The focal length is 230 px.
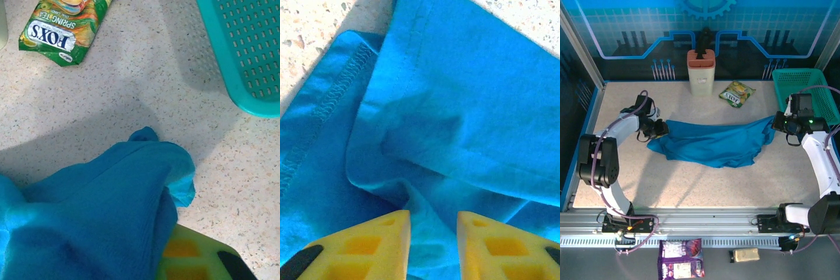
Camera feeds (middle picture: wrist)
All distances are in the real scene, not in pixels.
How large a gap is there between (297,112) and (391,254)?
9.2 centimetres

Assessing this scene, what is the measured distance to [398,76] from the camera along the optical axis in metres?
0.12

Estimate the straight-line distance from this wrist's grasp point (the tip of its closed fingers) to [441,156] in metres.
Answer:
0.05

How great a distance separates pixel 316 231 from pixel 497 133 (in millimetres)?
117

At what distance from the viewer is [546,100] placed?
0.502 ft

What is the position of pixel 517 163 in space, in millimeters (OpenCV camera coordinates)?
(62, 15, 142)

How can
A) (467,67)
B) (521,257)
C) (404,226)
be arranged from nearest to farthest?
(521,257)
(404,226)
(467,67)

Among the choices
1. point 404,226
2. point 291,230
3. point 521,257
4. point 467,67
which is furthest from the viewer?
point 467,67

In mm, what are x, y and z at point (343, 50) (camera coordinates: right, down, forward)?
(-40, -47, 121)

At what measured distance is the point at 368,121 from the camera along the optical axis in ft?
0.42

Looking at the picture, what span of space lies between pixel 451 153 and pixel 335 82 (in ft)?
0.25

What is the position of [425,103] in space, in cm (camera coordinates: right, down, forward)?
(0.3, -2.1, 13.2)

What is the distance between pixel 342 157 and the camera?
12.6 centimetres

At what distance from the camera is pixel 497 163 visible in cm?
13.9

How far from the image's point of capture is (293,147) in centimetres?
11.9

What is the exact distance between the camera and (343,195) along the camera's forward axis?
12.4 centimetres

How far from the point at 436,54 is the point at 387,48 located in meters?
0.03

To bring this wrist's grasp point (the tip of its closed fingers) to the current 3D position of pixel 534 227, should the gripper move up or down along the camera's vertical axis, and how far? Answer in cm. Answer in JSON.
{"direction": "down", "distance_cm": 2.7}

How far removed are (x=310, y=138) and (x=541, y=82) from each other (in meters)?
0.15

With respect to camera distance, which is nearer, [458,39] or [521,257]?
[521,257]

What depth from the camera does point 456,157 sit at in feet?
0.44

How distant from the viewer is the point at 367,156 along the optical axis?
0.13m

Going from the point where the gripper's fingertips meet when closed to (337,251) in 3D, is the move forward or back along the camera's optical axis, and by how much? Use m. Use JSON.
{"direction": "back", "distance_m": 0.030}

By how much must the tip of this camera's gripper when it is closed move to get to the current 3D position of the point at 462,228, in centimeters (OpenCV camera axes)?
(1.0, -0.3, -1.5)

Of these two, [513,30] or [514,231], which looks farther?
[513,30]

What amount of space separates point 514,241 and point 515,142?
0.289 feet

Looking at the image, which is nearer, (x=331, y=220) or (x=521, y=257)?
(x=521, y=257)
